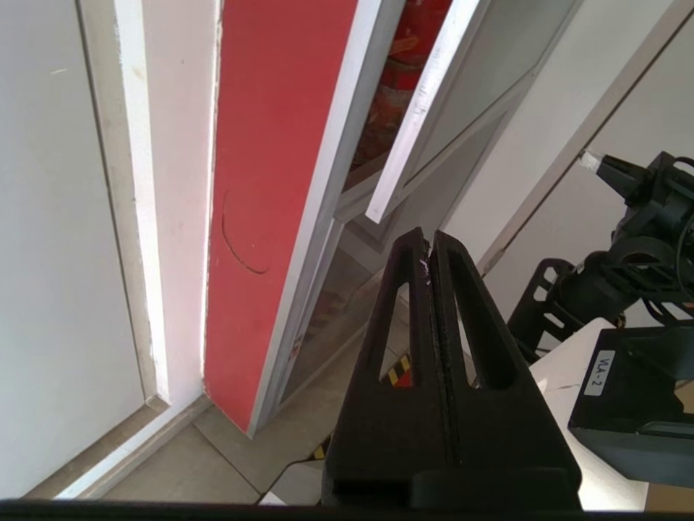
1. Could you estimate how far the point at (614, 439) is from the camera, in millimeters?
Roughly 233 mm.
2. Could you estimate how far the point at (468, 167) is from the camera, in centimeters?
Roughly 102.6 cm.
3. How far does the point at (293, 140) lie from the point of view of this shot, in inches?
Roughly 18.9 in.
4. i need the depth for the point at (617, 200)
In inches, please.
Roughly 38.0 in.
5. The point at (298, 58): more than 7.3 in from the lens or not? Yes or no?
Yes.
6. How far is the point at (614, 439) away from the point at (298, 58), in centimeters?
Roughly 38.4 cm.
